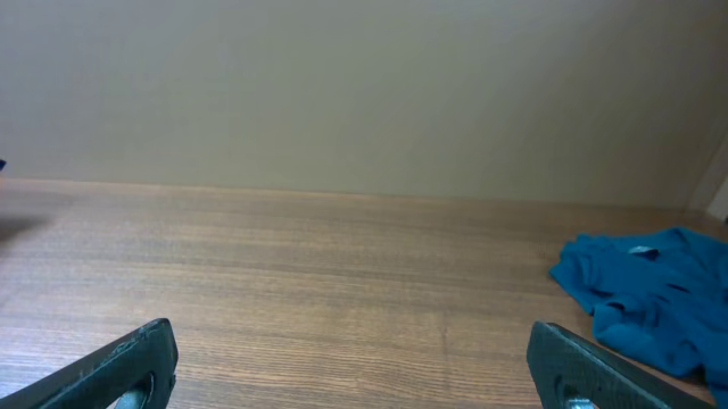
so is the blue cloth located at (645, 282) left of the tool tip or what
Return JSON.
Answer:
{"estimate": false}
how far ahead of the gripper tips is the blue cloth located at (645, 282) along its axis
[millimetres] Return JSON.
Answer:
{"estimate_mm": 246}
